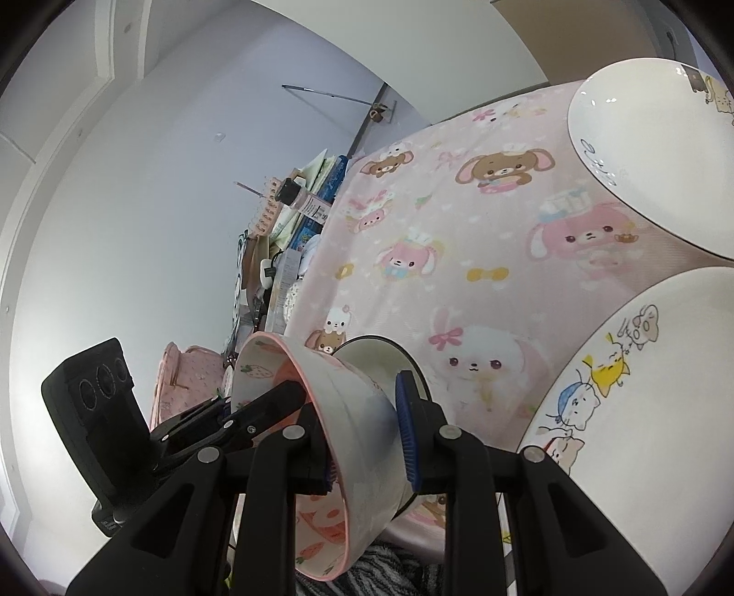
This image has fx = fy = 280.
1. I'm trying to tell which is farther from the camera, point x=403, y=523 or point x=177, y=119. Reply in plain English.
Point x=177, y=119 is farther.
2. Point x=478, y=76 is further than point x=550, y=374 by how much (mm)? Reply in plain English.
Point x=478, y=76 sits 973mm further back.
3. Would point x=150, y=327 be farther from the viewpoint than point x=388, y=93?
no
